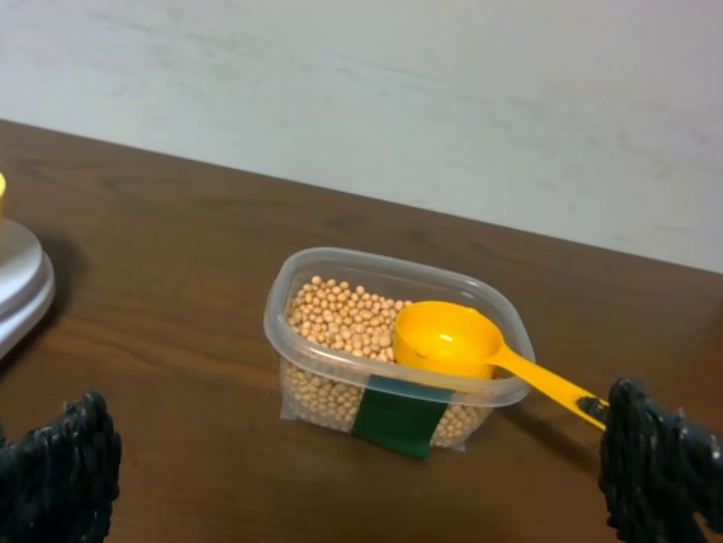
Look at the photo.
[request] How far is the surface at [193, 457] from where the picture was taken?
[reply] 26.3 cm
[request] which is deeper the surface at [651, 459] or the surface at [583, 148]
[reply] The surface at [583, 148]
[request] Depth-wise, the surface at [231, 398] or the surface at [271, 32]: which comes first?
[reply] The surface at [231, 398]
